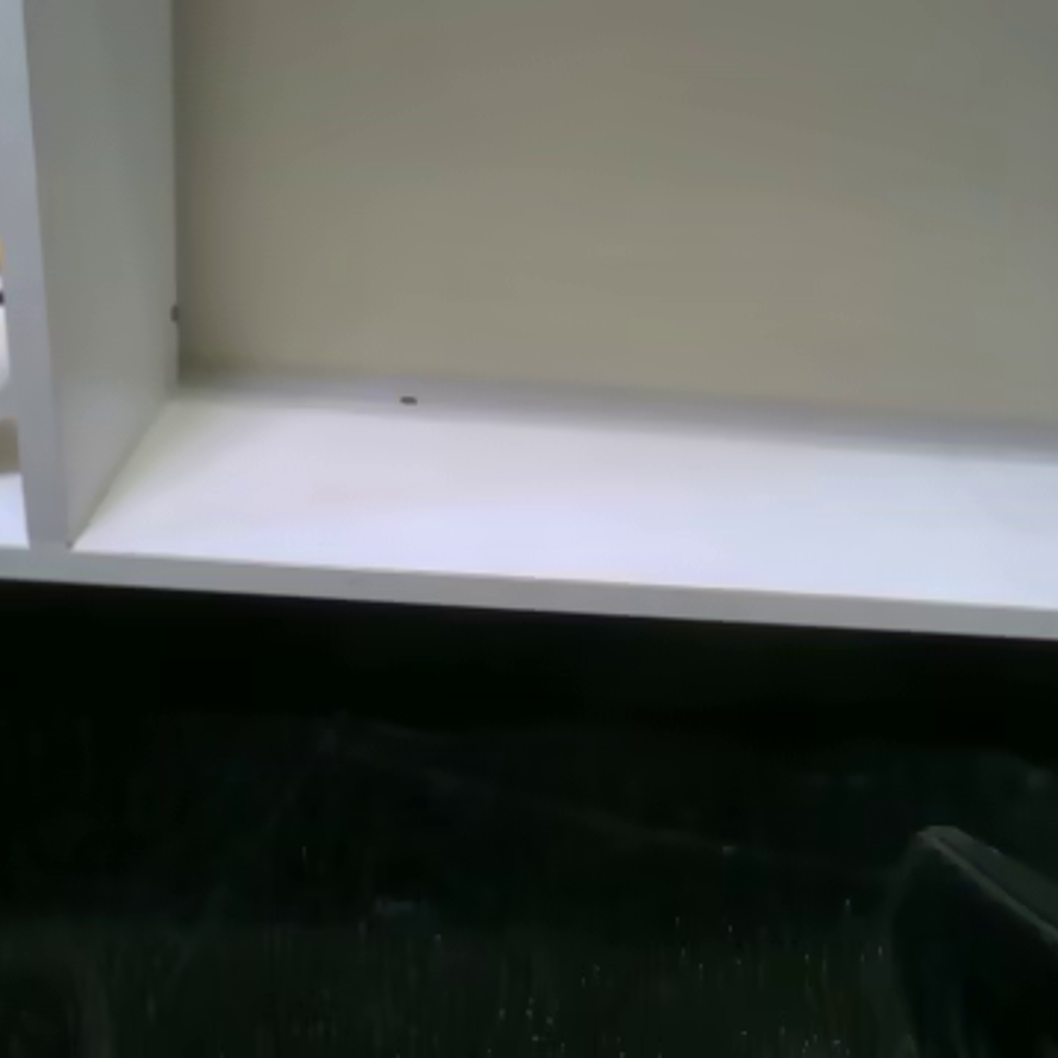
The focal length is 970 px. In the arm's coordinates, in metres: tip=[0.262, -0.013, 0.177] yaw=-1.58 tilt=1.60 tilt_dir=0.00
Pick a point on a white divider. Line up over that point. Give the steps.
White divider: at (92, 268)
Spot straight below the gripper: below the image
Offset right in the image ~ -0.117 m
Offset up in the image ~ 0.241 m
Image right, in the arm's axes = (cos(yaw), sin(yaw)) = (cos(-1.58), sin(-1.58)) = (-0.009, -1.000)
Image up, in the arm's axes = (-sin(yaw), cos(yaw)) = (1.000, -0.009)
Move = offset right * image right + offset up * image up = -0.117 * (-0.009, -1.000) + 0.241 * (1.000, -0.009) = (0.242, 0.115) m
Goal = tip + move = (0.262, -0.013) + (0.242, 0.115) = (0.504, 0.102) m
Distance to move = sqrt(0.242**2 + 0.115**2) = 0.268 m
Already lined up (within 0.02 m)? 0.268 >= 0.02, so no
